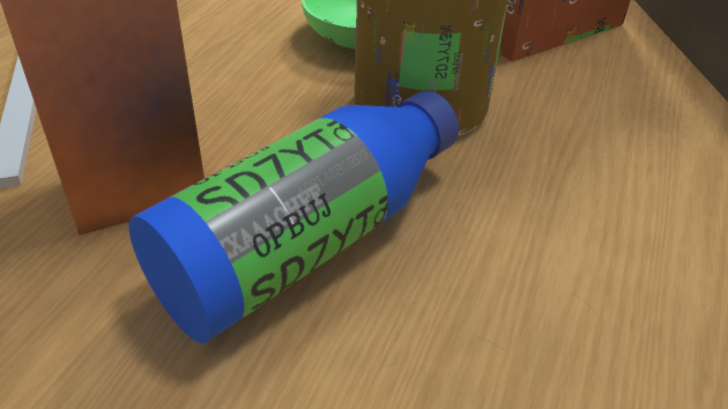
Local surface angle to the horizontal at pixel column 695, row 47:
90°
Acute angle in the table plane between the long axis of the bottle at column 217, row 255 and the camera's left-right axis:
45°
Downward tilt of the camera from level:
43°
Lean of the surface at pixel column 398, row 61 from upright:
0°
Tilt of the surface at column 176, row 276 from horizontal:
90°
